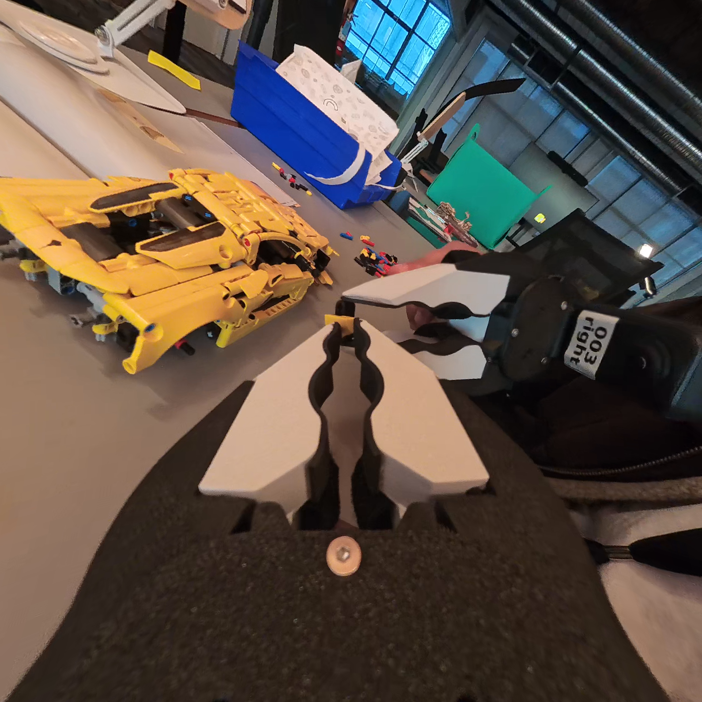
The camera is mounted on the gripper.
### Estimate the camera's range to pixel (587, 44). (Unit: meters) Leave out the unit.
4.02

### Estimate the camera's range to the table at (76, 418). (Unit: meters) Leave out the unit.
0.14

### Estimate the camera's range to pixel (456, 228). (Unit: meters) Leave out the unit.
1.12

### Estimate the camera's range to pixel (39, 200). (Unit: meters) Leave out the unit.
0.14

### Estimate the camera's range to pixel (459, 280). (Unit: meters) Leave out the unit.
0.17

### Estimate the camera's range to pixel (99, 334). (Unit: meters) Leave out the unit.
0.15

